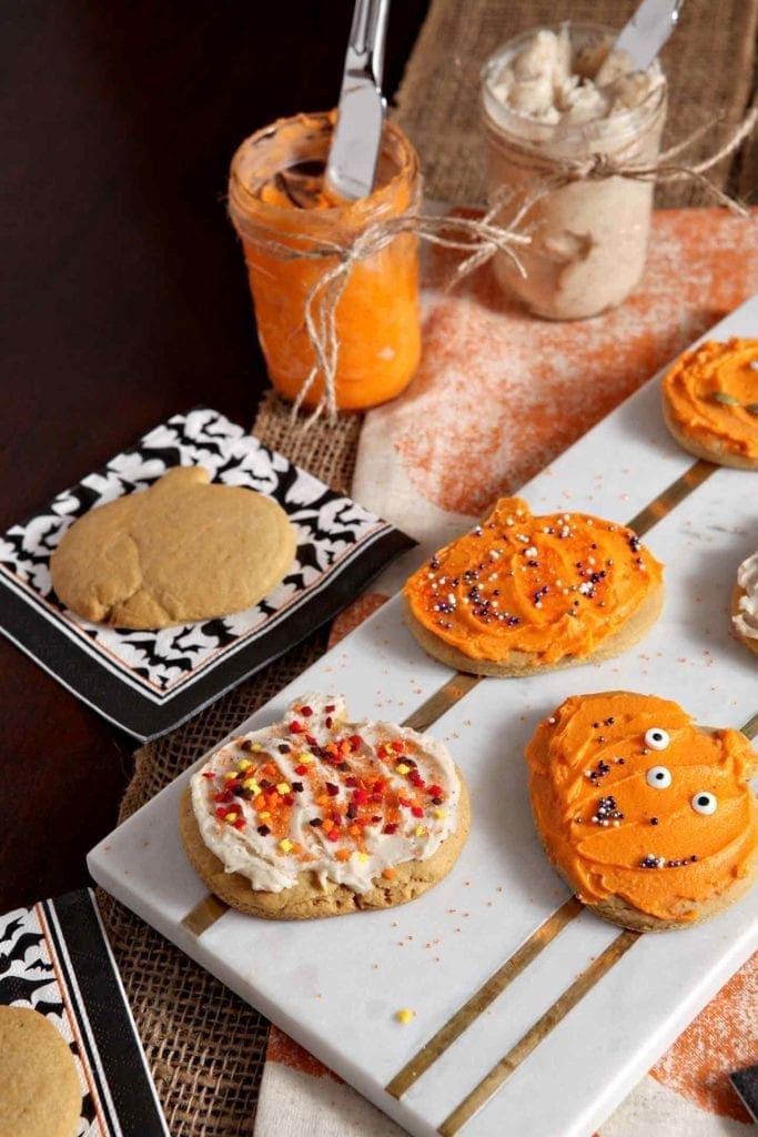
Relative to the camera, the glass mason jar @ (320, 228) sits at a depth of 29.9 inches.
A gripper closing on the glass mason jar @ (320, 228) needs an opening of about 2.5 inches.
Comparing the orange frosted cookie @ (534, 594) and the glass mason jar @ (320, 228), the one that measures more along its longest axis is the glass mason jar.
The depth at the cream colored frosting in jar @ (548, 147) is 31.0 inches.
Along the camera's viewing axis, the orange frosted cookie @ (534, 594) is 28.0 inches out.
The span of the cream colored frosting in jar @ (548, 147) along its longest direction is 4.4 inches.
For the cream colored frosting in jar @ (548, 147), the width is 2.5 inches.
